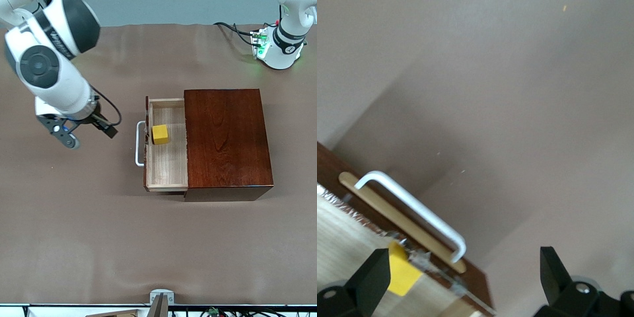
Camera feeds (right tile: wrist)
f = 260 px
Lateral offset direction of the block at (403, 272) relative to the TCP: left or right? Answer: Left
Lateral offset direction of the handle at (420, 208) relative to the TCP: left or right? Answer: Left
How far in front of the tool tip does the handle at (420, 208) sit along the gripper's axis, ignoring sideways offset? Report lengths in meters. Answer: About 0.156 meters
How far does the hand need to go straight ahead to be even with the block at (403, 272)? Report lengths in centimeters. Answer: About 14.0 centimeters
